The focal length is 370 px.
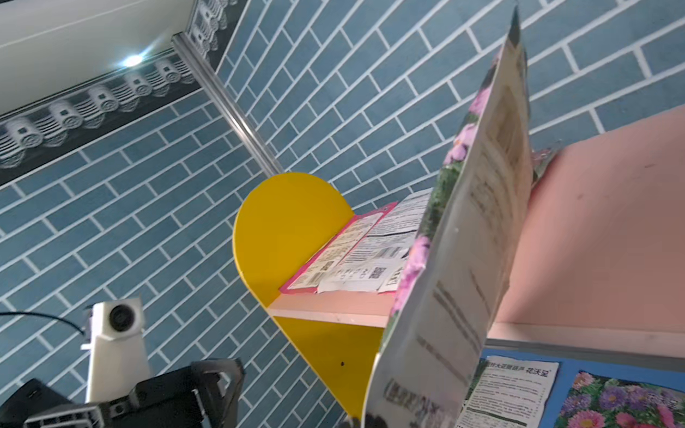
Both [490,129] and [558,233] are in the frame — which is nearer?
[490,129]

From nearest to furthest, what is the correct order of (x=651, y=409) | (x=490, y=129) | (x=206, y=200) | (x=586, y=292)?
(x=490, y=129) < (x=586, y=292) < (x=651, y=409) < (x=206, y=200)

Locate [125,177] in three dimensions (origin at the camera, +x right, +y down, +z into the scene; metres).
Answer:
(-0.468, -0.073, 0.811)

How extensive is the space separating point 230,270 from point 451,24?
2.223 feet

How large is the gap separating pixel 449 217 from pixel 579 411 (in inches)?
16.45

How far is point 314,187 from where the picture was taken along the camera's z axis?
570 millimetres

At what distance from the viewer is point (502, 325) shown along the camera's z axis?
19.3cm

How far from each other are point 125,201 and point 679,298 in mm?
892

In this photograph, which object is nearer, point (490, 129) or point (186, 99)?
point (490, 129)

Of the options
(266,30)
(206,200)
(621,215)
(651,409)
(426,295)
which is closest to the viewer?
(426,295)

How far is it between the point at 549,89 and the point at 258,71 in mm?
589

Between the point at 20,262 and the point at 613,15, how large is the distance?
976 millimetres

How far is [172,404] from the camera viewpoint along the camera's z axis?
0.304 meters

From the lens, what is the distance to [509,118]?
0.474 feet

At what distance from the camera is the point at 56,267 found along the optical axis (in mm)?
718

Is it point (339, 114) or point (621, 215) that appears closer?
point (621, 215)

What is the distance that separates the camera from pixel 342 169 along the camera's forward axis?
2.715ft

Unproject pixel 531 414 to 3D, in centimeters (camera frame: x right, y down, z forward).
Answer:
(22.9, 22.6, 43.2)

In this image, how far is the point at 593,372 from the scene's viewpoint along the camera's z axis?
426mm

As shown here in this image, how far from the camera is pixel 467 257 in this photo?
127 millimetres

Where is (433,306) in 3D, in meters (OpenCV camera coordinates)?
(0.028, 0.027, 0.112)

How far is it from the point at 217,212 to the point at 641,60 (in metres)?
0.821

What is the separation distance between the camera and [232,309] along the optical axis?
875 mm
